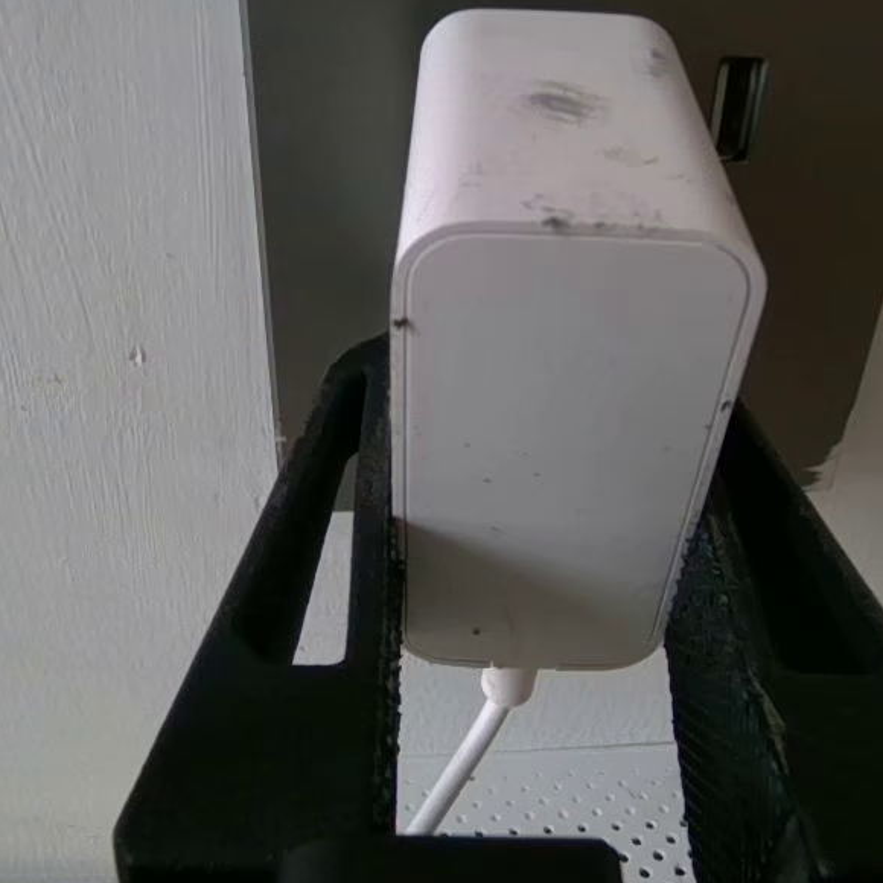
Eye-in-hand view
A gripper closing on the white adapter at (579, 279) needs an opening of about 1.2 inches.
End to end, the white adapter at (579, 279) spans about 3.0 inches.
In this image, the depth of the white adapter at (579, 279) is roughly 3.2 inches.
